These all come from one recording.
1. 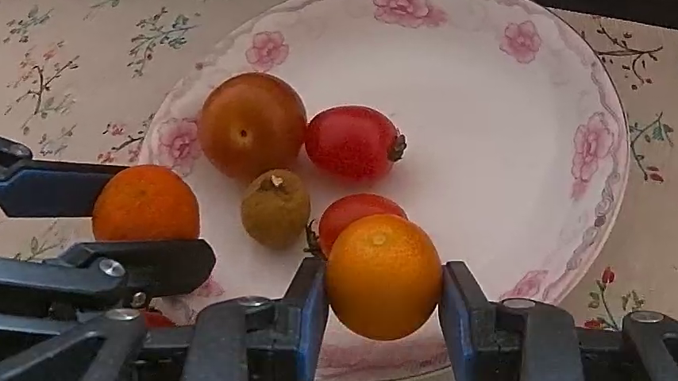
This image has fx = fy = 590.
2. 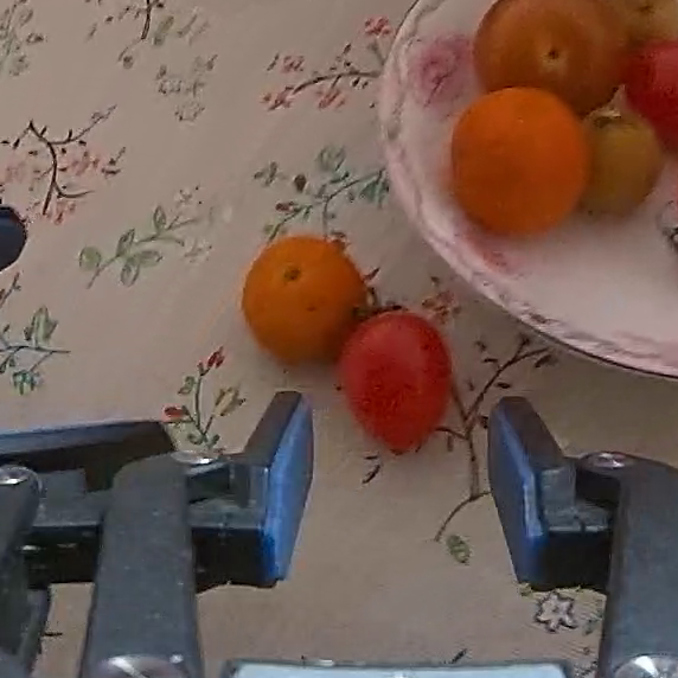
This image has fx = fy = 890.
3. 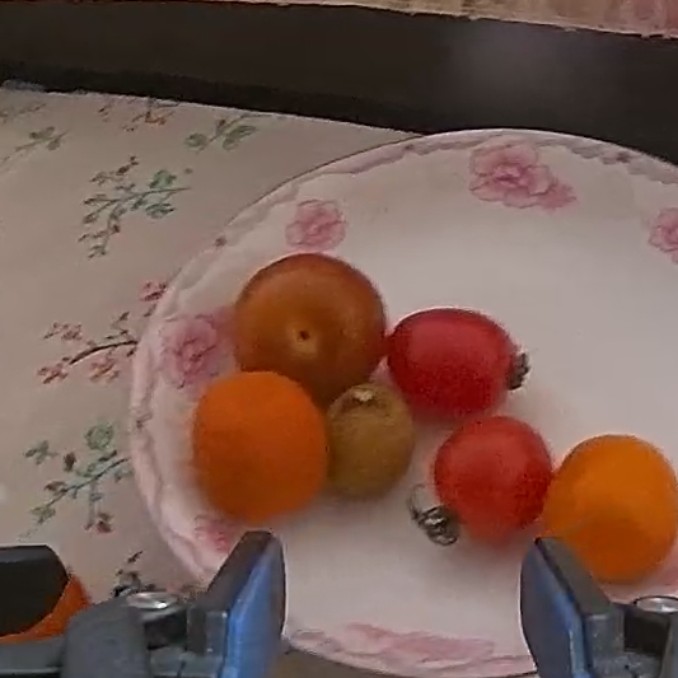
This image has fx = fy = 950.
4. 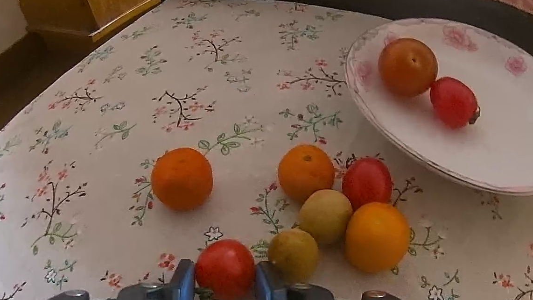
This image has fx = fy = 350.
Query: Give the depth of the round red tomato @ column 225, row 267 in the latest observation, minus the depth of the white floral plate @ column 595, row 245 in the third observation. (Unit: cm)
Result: -15.4 centimetres
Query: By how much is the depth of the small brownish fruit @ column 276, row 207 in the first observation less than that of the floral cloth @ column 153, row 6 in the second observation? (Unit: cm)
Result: 13.6 centimetres
